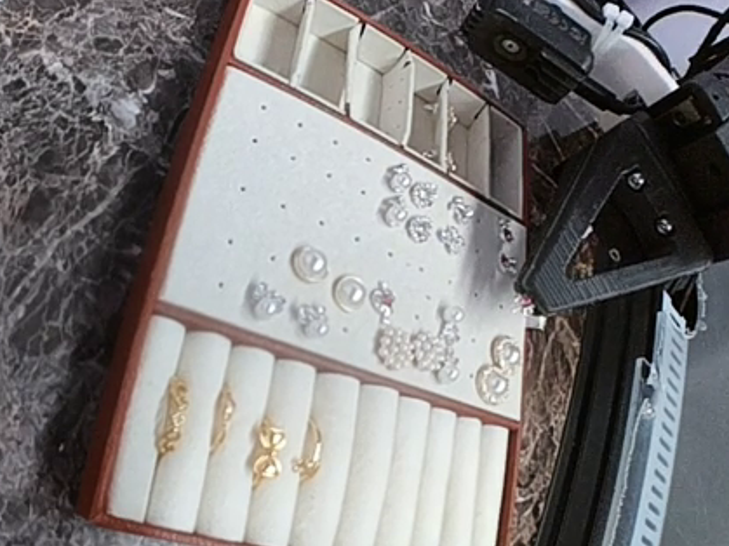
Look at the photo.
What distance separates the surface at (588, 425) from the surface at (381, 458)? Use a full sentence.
A string stretched from the surface at (588, 425) to the surface at (381, 458) would measure 16.3 centimeters.

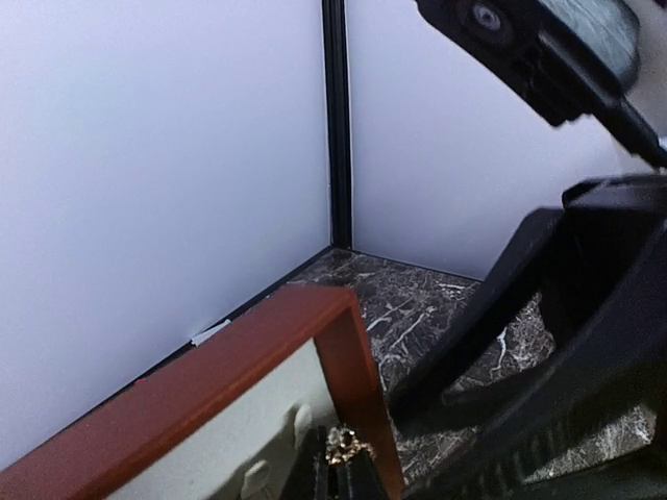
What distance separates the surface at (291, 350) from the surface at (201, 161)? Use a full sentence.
A string stretched from the surface at (291, 350) to the surface at (201, 161) would measure 38.5 centimeters.

